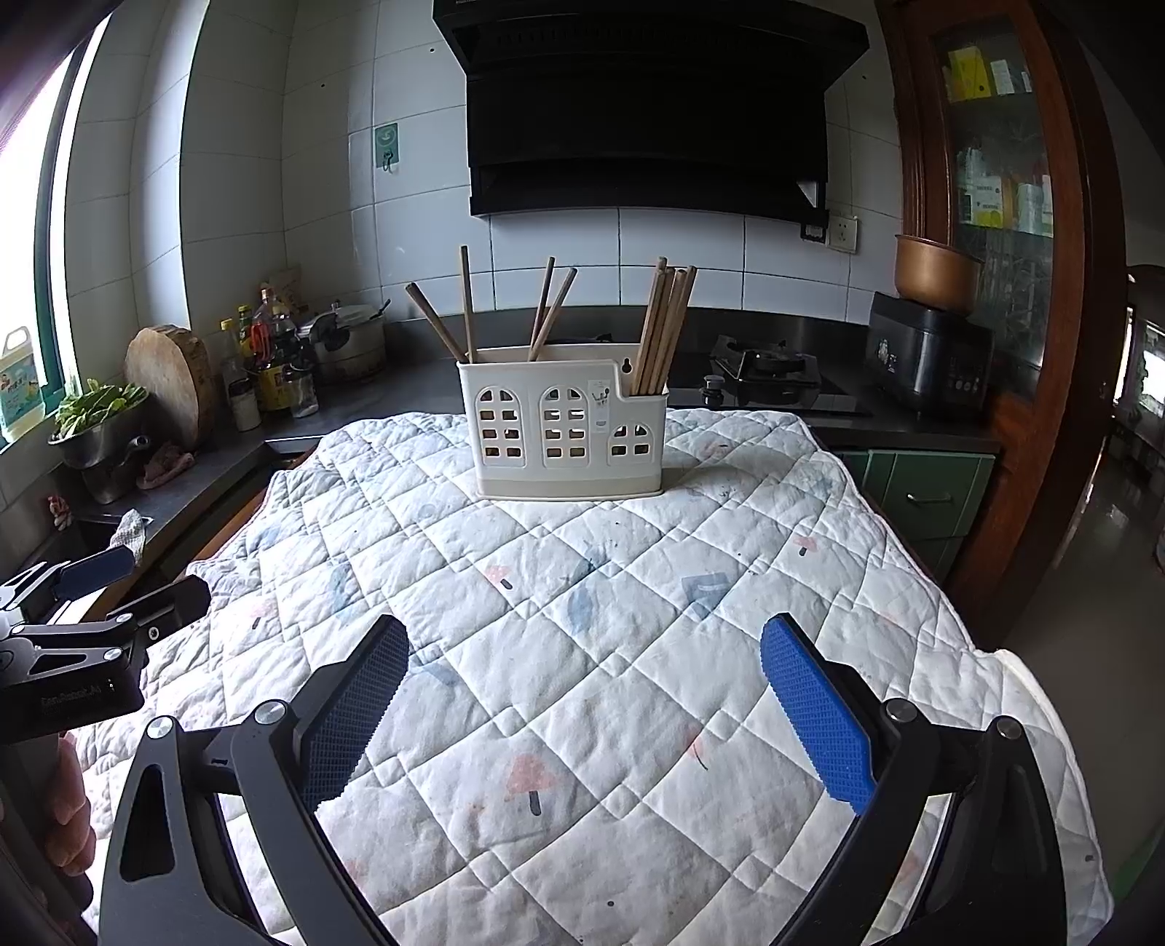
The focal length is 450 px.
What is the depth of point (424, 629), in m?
0.30
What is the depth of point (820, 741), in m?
0.07
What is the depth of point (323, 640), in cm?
28.7
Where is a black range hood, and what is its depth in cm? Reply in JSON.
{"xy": [661, 136], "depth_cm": 78.6}
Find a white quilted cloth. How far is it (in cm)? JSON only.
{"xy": [584, 763], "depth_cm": 21.4}
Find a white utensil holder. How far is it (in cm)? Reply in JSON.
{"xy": [555, 425], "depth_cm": 41.3}
